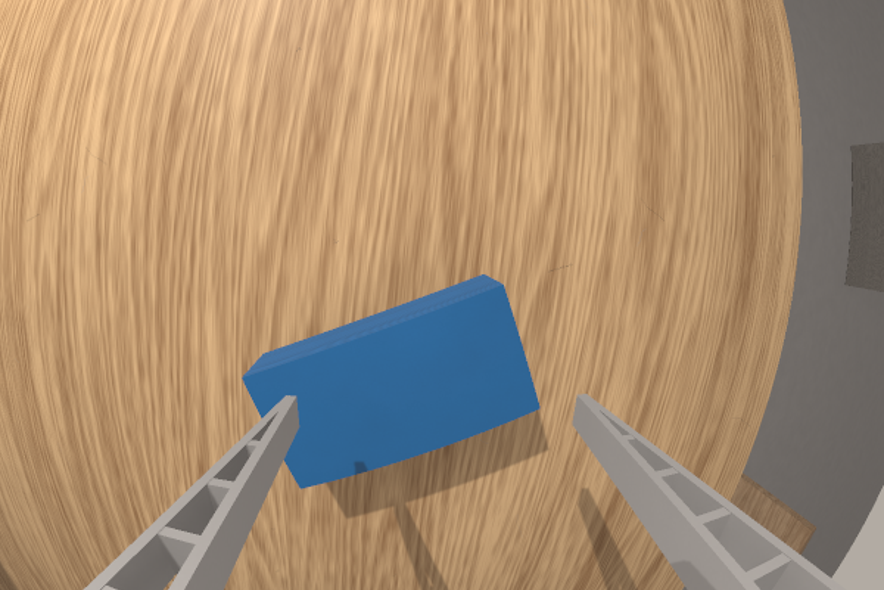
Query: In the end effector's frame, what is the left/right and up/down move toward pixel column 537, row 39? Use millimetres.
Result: right 53 mm; up 147 mm
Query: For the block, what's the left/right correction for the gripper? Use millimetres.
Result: left 13 mm
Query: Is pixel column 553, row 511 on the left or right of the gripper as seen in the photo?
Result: right
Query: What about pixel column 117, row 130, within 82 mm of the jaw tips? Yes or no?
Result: no
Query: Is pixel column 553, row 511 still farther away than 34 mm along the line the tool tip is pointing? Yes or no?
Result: yes
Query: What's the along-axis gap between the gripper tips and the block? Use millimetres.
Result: 35 mm
